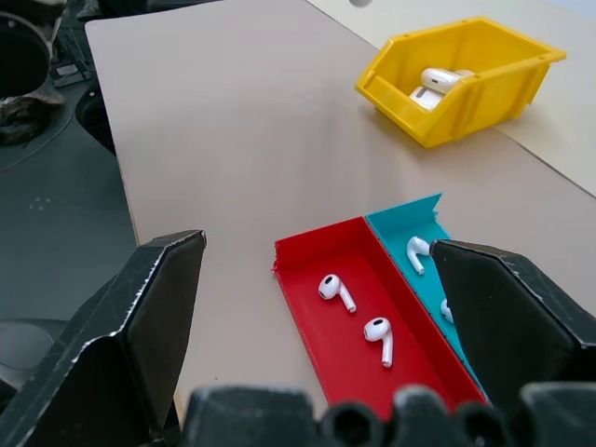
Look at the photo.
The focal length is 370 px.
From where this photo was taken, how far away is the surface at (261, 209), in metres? 0.322 metres
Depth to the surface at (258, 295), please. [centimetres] 26.2 centimetres
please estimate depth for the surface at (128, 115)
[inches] 16.9 inches
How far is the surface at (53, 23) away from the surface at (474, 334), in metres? 0.361 metres
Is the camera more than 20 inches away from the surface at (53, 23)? no
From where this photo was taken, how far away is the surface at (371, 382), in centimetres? 22.0 centimetres
